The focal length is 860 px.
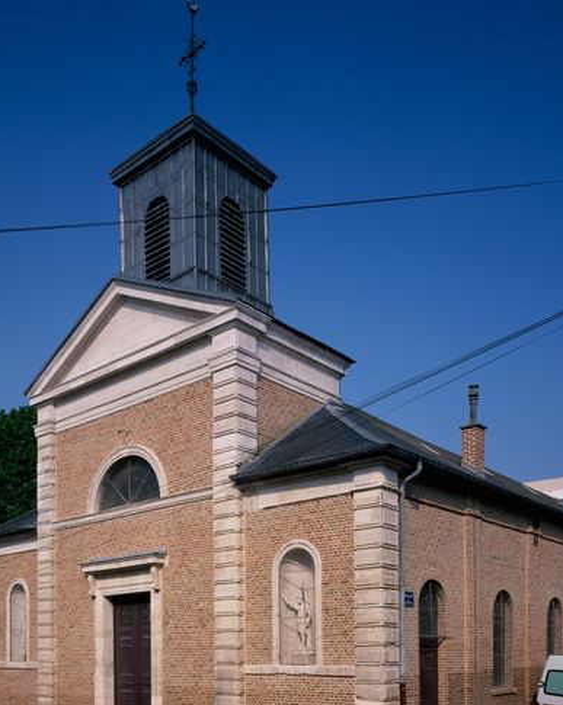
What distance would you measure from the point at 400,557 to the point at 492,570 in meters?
4.84

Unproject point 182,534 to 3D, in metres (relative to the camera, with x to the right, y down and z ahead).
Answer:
(-2.20, 4.05, 18.93)

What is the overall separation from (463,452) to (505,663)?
20.0 ft

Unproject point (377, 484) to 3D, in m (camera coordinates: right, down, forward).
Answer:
(1.77, 2.45, 15.70)

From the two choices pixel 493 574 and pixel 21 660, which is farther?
pixel 21 660

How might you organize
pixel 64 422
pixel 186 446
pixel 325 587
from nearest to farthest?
pixel 325 587
pixel 186 446
pixel 64 422

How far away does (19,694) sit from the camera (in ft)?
78.4

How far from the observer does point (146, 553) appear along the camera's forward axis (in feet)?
63.6

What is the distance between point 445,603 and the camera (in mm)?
17973

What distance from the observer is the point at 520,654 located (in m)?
21.1

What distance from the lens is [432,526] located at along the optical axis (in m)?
17.8

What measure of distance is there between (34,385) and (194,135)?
832cm

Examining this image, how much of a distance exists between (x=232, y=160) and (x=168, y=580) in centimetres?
1112

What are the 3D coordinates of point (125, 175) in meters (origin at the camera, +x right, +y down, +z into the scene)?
(-4.31, -4.90, 24.11)

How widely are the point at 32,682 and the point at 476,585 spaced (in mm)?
12778

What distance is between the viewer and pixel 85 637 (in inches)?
832

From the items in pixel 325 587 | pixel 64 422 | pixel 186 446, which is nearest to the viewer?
pixel 325 587

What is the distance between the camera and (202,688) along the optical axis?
58.1ft

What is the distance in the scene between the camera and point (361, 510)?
625 inches

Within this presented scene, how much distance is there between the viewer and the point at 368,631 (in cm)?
1533

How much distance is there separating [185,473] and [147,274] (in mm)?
6314

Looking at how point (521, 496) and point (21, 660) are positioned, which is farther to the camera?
point (21, 660)
